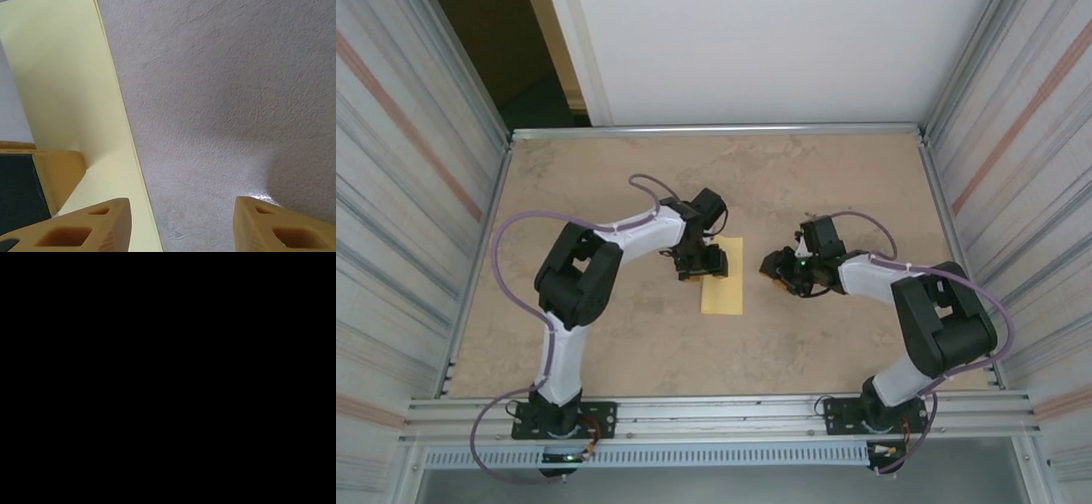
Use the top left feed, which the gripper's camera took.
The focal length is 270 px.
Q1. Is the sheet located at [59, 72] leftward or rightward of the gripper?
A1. Left

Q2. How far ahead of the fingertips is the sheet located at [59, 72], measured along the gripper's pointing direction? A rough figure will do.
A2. 11 centimeters

